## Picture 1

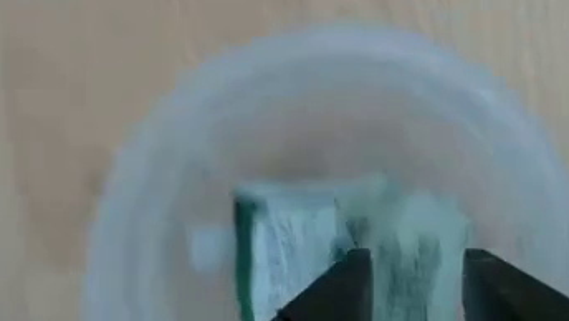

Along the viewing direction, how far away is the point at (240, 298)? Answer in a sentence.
In this image, the depth of the point at (240, 298) is roughly 0.161 m.

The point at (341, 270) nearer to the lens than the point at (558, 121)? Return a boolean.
True

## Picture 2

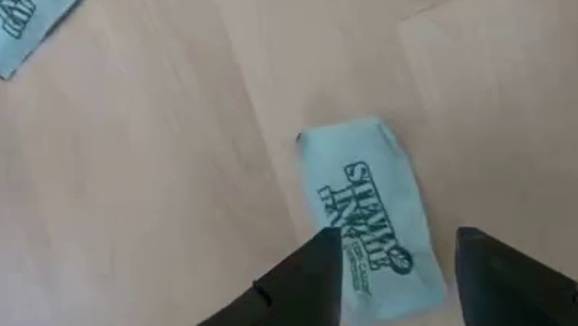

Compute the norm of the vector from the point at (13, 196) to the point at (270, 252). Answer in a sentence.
Measured point to point, the point at (13, 196) and the point at (270, 252) are 0.107 m apart.

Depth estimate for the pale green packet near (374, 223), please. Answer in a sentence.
The photo places the pale green packet near (374, 223) at a depth of 0.128 m.

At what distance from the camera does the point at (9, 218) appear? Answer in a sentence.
The distance from the camera to the point at (9, 218) is 0.191 m.

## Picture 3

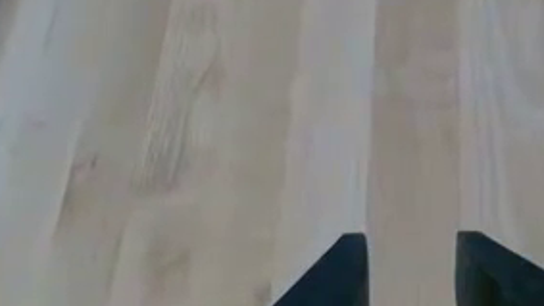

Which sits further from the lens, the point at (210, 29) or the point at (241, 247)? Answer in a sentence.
As for the point at (241, 247) and the point at (210, 29), the farther away is the point at (210, 29).

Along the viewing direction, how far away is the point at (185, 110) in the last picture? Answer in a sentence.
The camera sees the point at (185, 110) in the last picture at a depth of 0.384 m.

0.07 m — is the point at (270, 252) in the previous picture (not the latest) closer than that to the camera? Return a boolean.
False

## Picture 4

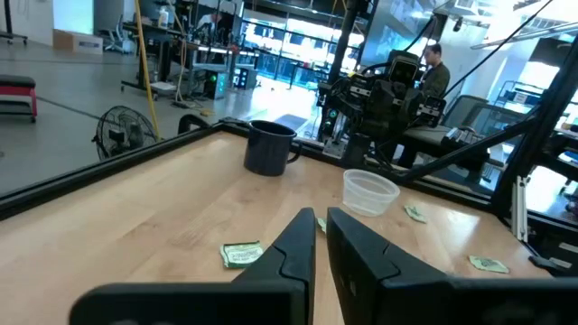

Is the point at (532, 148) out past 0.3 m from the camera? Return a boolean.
True

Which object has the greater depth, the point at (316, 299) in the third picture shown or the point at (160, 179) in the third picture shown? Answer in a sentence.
In terms of distance to the camera, between the point at (316, 299) in the third picture shown and the point at (160, 179) in the third picture shown the larger belongs to the point at (160, 179) in the third picture shown.

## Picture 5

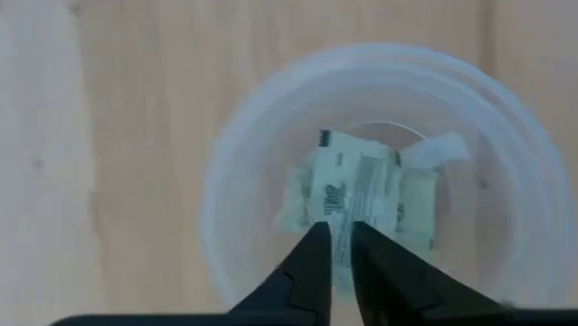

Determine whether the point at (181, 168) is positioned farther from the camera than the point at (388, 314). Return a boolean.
True

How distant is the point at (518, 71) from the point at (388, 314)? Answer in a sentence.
In the real scene, the point at (388, 314) and the point at (518, 71) are separated by 0.116 m, point to point.

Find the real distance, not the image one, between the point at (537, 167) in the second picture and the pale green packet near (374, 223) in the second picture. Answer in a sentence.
Between the point at (537, 167) in the second picture and the pale green packet near (374, 223) in the second picture, the distance is 0.045 m.

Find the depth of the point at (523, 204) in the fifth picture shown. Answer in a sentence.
The distance from the camera to the point at (523, 204) in the fifth picture shown is 0.139 m.

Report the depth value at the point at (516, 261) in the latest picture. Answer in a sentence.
The camera is separated from the point at (516, 261) in the latest picture by 0.142 m.

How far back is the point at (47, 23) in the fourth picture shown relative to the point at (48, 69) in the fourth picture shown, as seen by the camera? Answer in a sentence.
The additional distance from the camera to the point at (47, 23) in the fourth picture shown, beyond the point at (48, 69) in the fourth picture shown, is 0.628 m.

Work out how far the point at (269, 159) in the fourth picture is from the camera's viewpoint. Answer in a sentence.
The point at (269, 159) in the fourth picture has a depth from the camera of 0.576 m.

